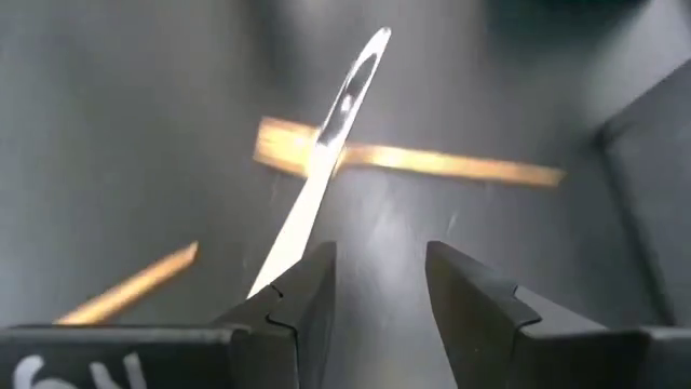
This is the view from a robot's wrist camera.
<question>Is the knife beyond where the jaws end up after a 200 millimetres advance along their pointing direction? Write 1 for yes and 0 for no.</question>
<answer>0</answer>
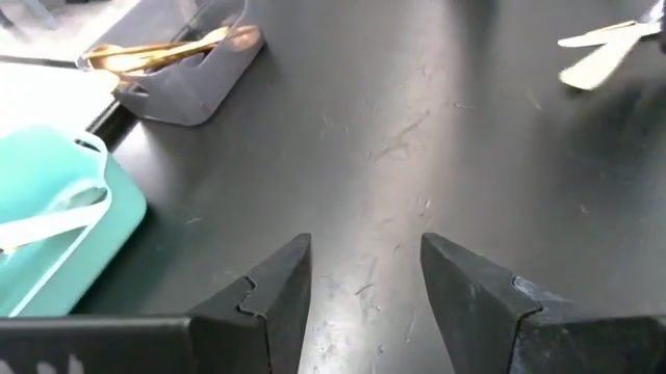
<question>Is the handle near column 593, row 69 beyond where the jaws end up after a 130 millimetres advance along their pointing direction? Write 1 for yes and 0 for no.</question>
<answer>1</answer>
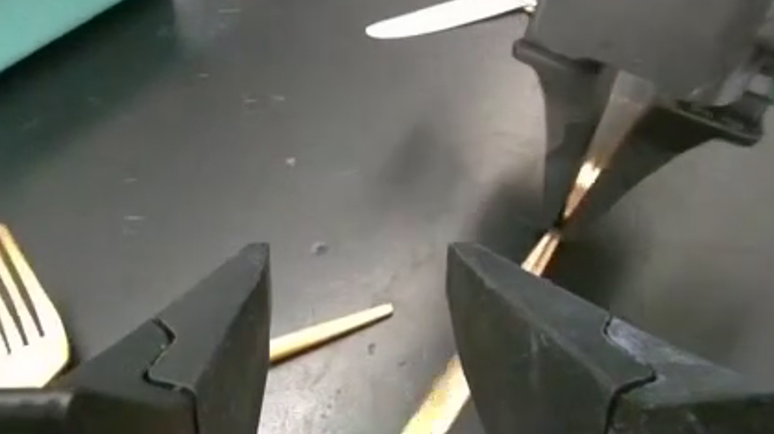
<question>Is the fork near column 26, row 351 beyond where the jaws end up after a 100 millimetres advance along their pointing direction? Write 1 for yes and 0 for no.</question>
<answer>0</answer>
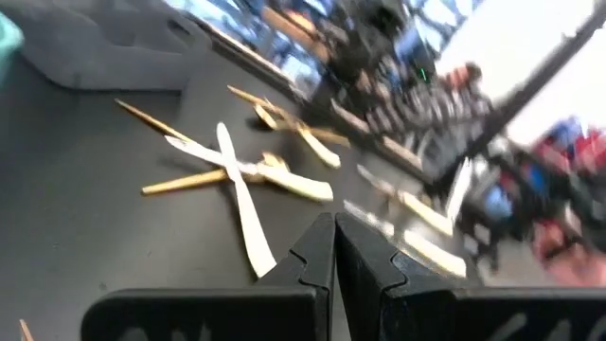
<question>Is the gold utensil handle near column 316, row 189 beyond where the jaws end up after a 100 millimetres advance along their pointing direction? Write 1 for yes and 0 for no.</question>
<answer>1</answer>
